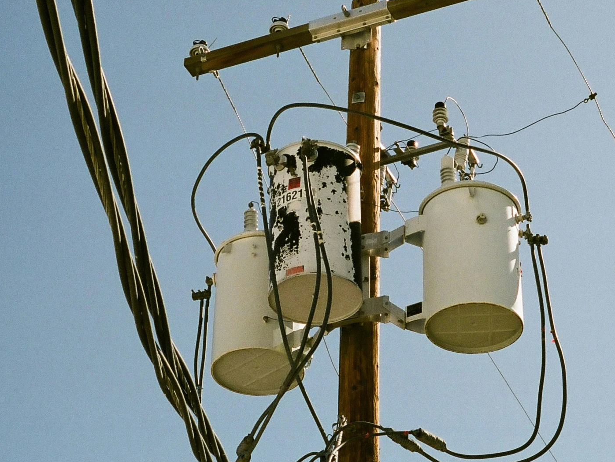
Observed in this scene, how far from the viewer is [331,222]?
5583 millimetres

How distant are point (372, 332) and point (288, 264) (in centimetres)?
67

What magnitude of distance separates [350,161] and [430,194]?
0.48 m

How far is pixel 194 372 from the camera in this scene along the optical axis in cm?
588

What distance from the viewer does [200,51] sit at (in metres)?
7.40

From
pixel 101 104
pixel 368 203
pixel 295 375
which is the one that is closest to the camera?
pixel 101 104

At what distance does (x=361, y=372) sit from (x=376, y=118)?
1.34 meters

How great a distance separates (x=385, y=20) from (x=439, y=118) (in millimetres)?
1072

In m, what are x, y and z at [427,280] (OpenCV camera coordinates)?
(0.61, 0.25, 5.42)

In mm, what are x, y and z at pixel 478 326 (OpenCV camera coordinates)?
(868, 486, 5475)

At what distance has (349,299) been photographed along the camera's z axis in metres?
5.59

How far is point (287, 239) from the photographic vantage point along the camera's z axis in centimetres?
550

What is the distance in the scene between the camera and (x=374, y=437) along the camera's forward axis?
5.47m

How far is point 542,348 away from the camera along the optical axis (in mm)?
5565

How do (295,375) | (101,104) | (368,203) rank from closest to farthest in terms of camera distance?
(101,104), (295,375), (368,203)

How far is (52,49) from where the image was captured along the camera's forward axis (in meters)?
2.70

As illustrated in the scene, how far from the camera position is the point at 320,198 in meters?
5.63

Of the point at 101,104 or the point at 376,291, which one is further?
the point at 376,291

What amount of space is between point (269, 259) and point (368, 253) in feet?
2.48

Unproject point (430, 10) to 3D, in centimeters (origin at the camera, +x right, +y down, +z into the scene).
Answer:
(80, -144, 698)

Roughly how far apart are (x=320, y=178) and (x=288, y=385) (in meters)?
1.15

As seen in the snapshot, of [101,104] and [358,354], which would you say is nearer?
[101,104]
